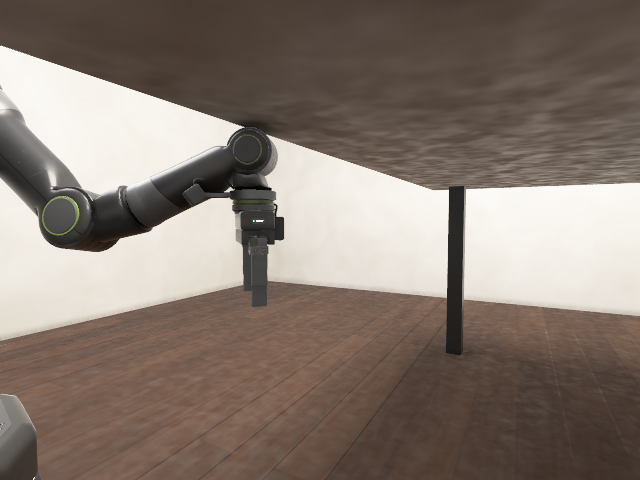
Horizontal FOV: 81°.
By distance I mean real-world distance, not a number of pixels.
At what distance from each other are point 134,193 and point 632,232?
8.768 ft

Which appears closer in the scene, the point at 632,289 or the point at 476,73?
the point at 476,73

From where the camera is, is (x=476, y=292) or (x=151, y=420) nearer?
(x=151, y=420)

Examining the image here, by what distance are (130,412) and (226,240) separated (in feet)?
6.684

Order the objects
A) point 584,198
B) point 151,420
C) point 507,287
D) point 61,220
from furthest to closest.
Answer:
point 507,287 → point 584,198 → point 151,420 → point 61,220

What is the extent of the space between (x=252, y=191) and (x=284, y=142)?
289.8 centimetres

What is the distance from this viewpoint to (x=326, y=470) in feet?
2.763

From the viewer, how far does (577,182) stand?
4.531ft

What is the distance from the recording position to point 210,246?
2904 mm

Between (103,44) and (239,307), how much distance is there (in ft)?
7.296

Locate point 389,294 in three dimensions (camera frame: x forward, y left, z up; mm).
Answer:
(2839, -526, -412)

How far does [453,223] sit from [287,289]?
5.793 feet

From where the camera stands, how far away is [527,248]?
2459 mm

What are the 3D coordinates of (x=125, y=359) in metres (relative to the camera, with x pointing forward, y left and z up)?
(1.512, 0.784, -0.482)

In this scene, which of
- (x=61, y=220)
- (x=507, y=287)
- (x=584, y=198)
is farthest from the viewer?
(x=507, y=287)

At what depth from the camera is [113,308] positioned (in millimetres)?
2225

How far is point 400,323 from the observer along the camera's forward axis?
2042 millimetres

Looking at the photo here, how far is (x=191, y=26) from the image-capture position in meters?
0.270

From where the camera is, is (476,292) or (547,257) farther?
(476,292)

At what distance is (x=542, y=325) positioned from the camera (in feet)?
6.575

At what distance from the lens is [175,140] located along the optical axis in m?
2.588

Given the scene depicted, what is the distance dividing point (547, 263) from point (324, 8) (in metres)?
2.625

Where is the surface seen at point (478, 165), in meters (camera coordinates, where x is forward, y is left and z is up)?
(0.954, -0.403, 0.189)
